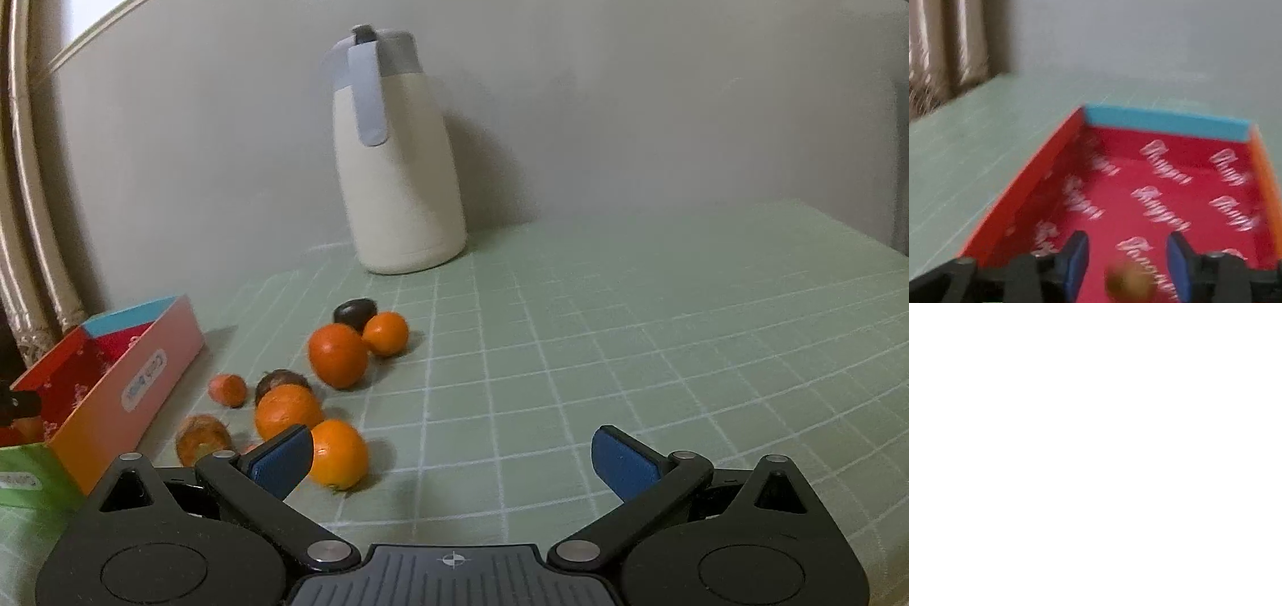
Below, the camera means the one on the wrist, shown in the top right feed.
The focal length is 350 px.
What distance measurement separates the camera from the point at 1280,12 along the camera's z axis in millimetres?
445

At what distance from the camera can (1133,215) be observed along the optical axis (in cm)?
27.3

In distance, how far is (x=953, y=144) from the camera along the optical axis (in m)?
0.395

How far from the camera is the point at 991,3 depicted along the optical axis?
64.7cm

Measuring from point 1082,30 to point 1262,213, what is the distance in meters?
0.475

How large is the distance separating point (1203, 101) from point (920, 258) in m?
0.448

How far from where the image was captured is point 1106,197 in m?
0.295

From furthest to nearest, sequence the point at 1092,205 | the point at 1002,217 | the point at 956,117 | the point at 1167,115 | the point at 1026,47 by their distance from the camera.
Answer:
the point at 1026,47
the point at 956,117
the point at 1167,115
the point at 1092,205
the point at 1002,217

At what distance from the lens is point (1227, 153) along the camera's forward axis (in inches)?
11.95

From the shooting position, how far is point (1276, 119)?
456mm

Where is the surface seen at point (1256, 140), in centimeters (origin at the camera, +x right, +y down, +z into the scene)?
(13.2, -0.9, 26.8)

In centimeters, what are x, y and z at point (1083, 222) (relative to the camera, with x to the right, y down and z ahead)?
(-0.9, 5.4, 26.6)

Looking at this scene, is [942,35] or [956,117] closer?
[956,117]

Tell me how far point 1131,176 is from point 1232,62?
1.002 feet

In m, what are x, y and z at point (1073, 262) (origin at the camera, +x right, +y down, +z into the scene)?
(-0.008, 0.036, 0.110)

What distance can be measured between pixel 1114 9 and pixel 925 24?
335mm

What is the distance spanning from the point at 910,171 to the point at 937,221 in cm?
10.4

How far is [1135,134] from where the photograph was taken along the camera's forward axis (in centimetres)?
32.9

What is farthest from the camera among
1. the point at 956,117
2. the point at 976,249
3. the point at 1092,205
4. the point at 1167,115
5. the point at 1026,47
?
the point at 1026,47

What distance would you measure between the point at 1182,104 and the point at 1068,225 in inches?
12.23

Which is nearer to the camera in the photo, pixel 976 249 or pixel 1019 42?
pixel 976 249

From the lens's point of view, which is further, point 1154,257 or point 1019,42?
point 1019,42

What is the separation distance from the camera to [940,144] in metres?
0.392
